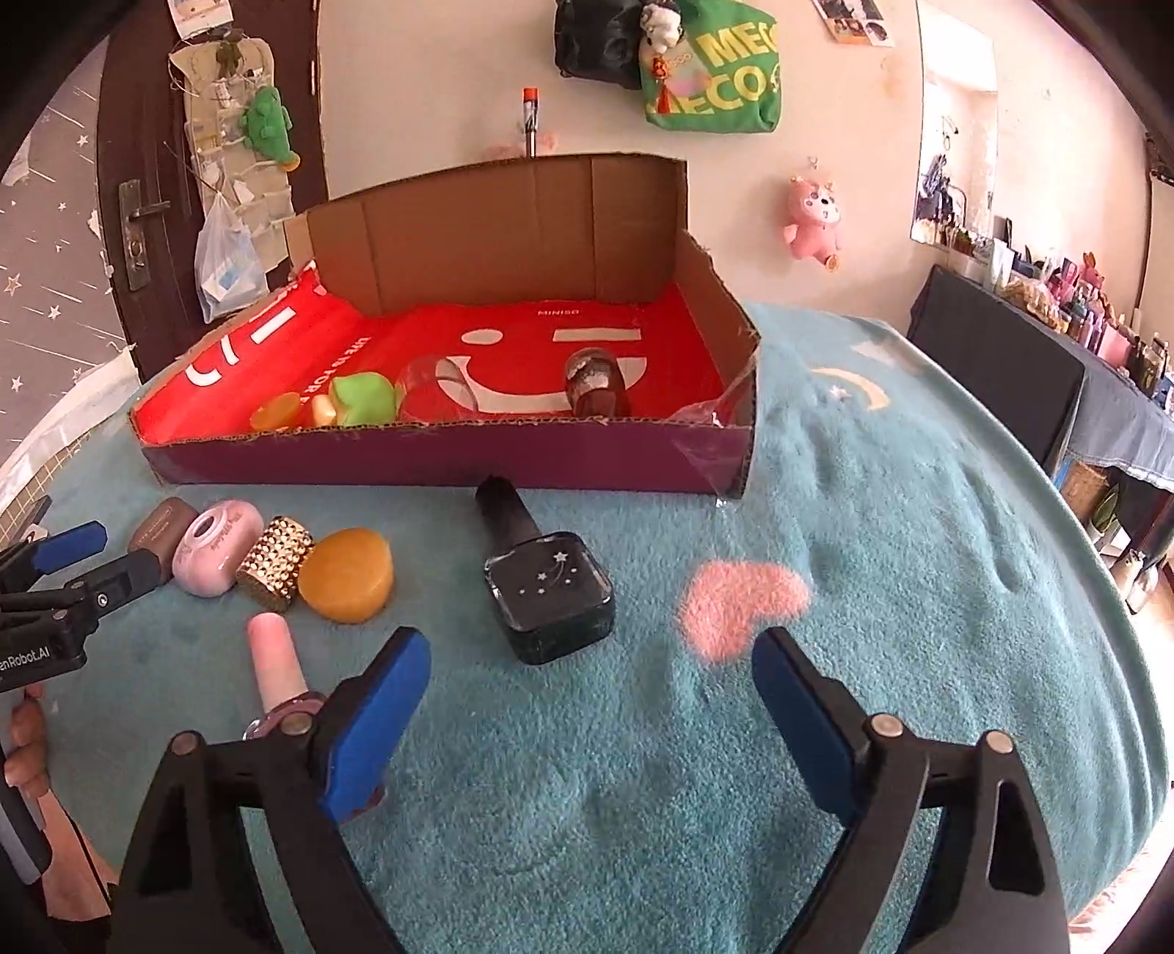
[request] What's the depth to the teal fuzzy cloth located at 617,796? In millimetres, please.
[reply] Approx. 101 mm
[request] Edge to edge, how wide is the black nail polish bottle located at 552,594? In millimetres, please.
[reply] Approx. 33 mm
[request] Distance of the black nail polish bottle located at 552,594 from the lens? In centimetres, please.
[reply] Approx. 13.0 cm
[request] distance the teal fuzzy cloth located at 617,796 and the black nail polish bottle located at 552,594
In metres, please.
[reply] Approx. 0.061 m
